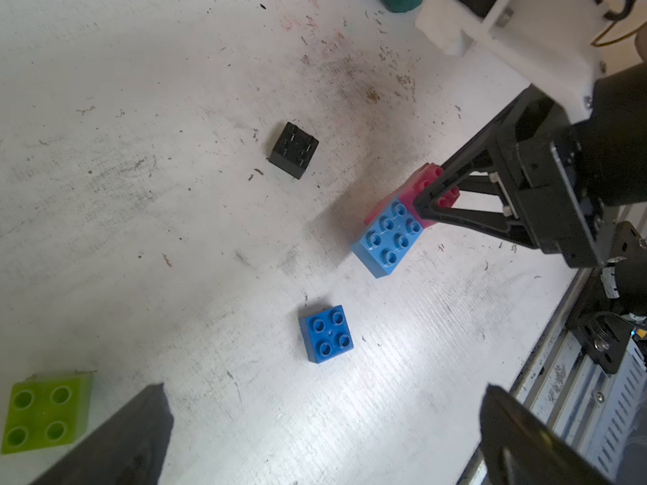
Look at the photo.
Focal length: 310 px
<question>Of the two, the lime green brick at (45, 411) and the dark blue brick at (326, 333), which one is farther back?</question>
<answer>the dark blue brick</answer>
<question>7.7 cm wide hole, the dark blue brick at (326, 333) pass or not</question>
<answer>yes</answer>
